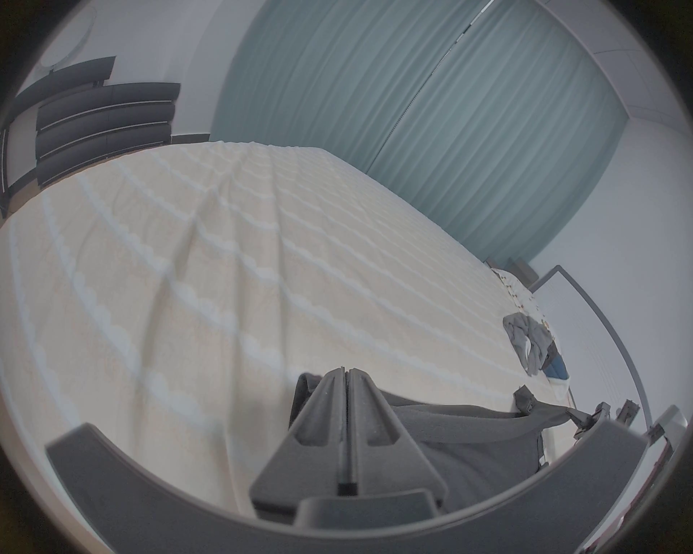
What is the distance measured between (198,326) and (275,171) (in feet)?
1.406

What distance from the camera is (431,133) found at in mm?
1055

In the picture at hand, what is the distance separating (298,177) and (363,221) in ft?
0.711

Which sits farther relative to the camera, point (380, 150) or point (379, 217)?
point (380, 150)

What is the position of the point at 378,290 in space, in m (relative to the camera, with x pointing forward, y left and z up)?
(0.294, -0.053, -0.021)

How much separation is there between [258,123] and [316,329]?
75.45 inches

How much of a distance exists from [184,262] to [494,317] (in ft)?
2.571

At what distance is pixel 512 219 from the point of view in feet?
3.882

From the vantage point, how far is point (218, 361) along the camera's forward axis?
0.404 ft

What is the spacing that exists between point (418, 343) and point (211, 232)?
12.57 inches

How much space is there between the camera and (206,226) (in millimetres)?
201

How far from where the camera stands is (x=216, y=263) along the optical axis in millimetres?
178

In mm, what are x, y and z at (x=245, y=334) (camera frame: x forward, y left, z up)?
(151, 88, -51)

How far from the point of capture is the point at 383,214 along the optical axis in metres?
0.600

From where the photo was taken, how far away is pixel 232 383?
0.389ft

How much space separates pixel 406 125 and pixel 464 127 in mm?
426

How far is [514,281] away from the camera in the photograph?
99.8 cm

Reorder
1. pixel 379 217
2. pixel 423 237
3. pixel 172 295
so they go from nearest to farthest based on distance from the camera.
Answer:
pixel 172 295
pixel 379 217
pixel 423 237

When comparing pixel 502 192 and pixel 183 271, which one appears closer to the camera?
pixel 183 271

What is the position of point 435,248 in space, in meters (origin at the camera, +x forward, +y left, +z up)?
(0.647, -0.337, 0.106)

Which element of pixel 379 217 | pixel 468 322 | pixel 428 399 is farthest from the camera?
pixel 379 217

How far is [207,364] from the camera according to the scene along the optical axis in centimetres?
11.8

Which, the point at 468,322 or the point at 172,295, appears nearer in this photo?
the point at 172,295
